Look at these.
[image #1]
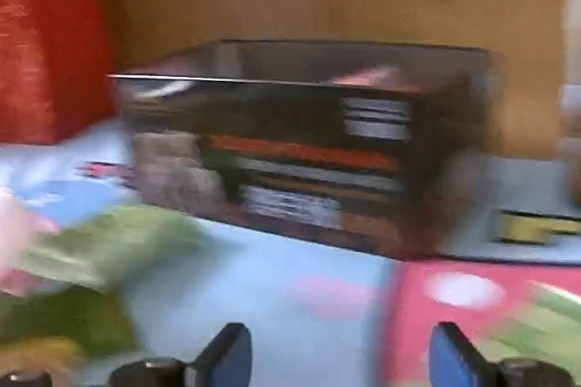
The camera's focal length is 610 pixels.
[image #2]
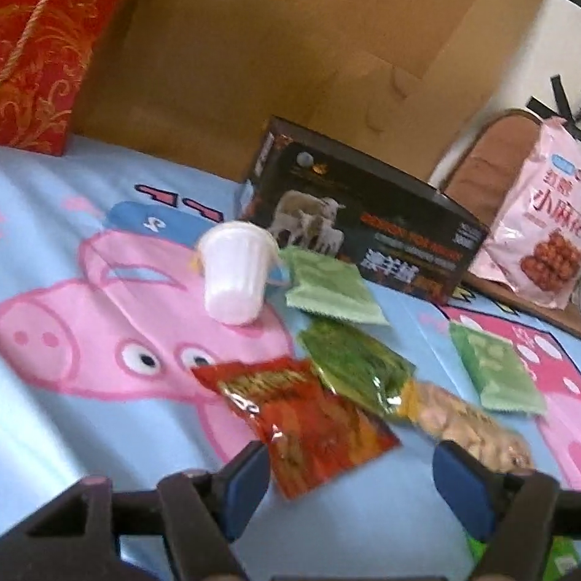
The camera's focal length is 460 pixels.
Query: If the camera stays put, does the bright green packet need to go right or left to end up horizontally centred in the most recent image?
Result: left
